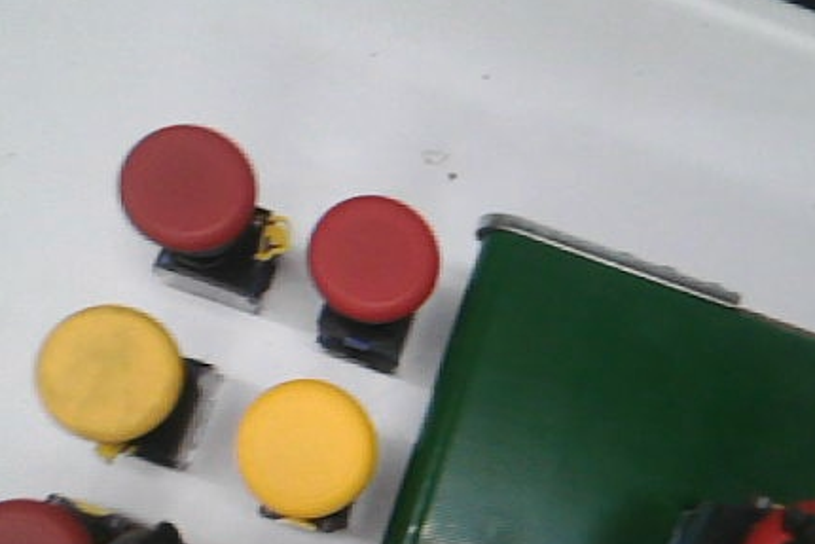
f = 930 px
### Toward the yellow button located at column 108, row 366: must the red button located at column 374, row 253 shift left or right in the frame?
left

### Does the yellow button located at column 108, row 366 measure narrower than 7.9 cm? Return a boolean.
true

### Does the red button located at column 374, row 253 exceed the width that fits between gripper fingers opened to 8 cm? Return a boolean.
false

